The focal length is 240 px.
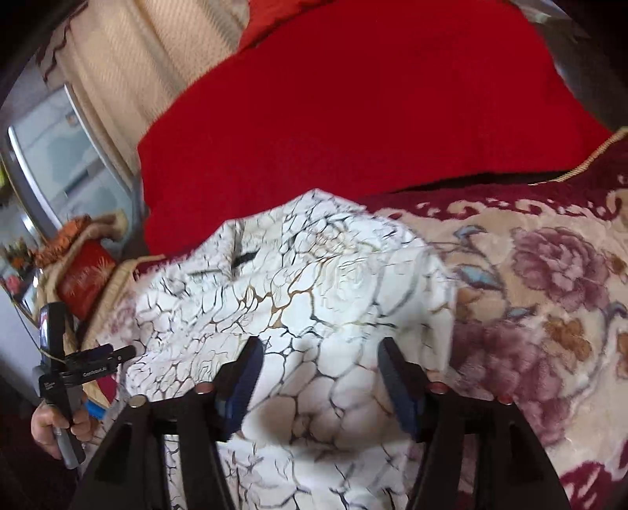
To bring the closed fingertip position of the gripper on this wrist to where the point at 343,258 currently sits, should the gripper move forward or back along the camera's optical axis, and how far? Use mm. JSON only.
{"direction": "forward", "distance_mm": 61}

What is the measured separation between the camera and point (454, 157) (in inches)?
12.31

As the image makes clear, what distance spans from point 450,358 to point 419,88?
42.6cm

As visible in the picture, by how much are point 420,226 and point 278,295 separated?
0.670 feet

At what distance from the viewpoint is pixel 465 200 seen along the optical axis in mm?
285

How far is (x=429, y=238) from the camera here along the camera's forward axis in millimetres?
262

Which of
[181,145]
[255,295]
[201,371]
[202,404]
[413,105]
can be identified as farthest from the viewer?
[181,145]

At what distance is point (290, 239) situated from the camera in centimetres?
25.6

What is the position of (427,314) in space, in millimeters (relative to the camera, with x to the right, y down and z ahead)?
(67, 24, 136)

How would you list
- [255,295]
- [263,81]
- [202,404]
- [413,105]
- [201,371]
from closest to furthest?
1. [202,404]
2. [201,371]
3. [255,295]
4. [413,105]
5. [263,81]

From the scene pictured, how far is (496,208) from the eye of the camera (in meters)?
0.25

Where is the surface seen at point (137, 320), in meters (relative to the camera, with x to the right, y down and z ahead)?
(-0.309, 0.076, 0.322)

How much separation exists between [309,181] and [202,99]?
1.620ft

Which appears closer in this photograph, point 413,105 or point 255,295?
point 255,295

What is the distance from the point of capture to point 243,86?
45.9 centimetres

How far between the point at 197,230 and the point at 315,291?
567mm

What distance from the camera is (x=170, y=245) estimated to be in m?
0.69

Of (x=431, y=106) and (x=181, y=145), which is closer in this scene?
(x=431, y=106)

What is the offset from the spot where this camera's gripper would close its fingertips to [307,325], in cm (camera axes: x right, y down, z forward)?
(-0.9, -0.3, 3.5)

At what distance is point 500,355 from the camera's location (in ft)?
0.45

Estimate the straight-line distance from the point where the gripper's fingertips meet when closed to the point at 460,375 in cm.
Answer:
11.3

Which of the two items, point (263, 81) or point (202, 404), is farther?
point (263, 81)

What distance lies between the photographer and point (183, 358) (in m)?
0.18

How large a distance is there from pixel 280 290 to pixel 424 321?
0.375ft

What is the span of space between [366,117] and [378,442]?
1.514 feet

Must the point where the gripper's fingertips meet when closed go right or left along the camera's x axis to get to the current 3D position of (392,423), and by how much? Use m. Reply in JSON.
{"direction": "right", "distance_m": 0.038}

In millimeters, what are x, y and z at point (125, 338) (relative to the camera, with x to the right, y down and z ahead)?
(-447, 146, 411)
